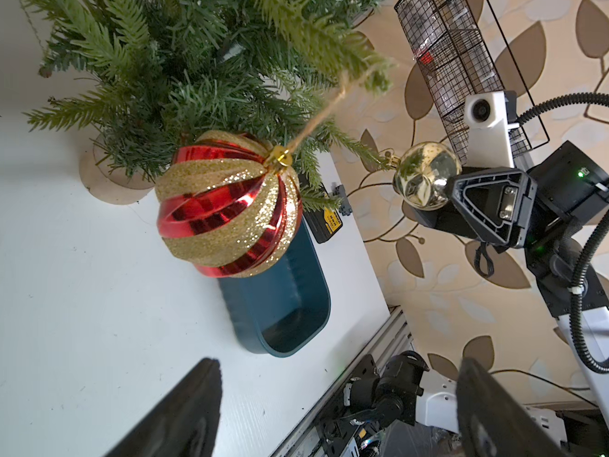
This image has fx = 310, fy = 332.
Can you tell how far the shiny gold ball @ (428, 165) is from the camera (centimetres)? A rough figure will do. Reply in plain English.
The camera is separated from the shiny gold ball @ (428, 165) by 27 centimetres.
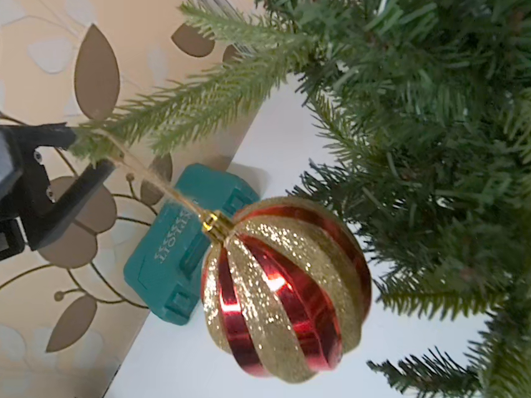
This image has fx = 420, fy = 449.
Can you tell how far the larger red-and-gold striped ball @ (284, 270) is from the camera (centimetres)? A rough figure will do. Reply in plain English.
The camera is separated from the larger red-and-gold striped ball @ (284, 270) by 17 centimetres.
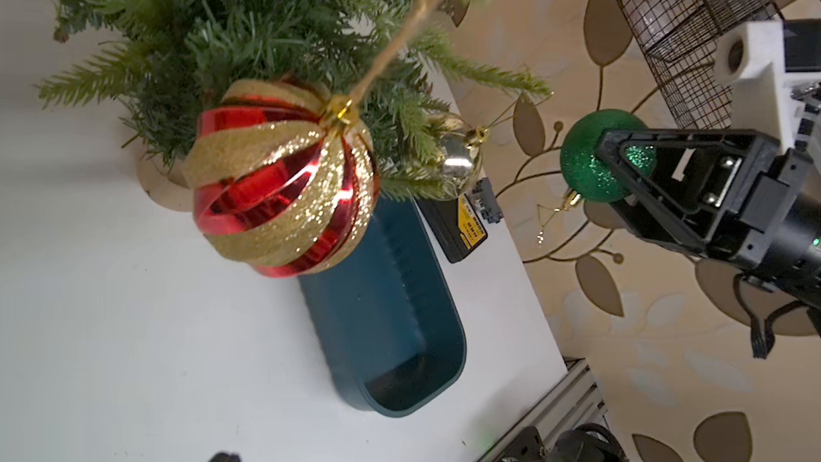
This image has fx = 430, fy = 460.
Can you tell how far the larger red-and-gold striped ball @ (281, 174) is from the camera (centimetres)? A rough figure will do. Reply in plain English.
The camera is separated from the larger red-and-gold striped ball @ (281, 174) by 14 centimetres.
